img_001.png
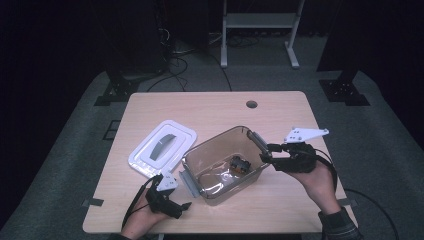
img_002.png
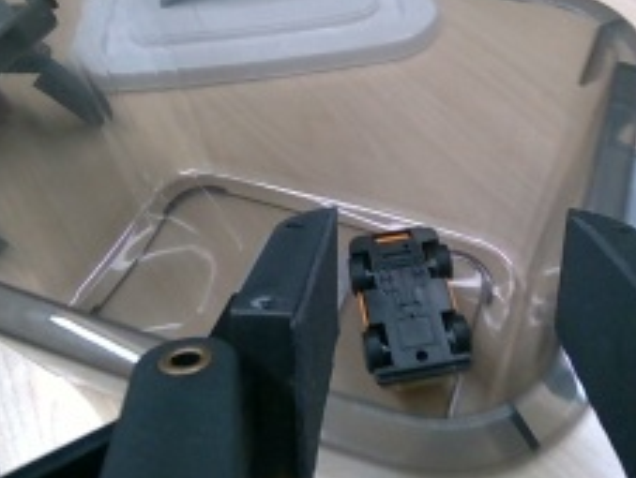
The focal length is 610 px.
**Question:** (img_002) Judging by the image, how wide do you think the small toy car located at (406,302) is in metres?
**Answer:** 0.035 m

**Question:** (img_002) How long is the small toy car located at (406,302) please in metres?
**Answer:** 0.063 m

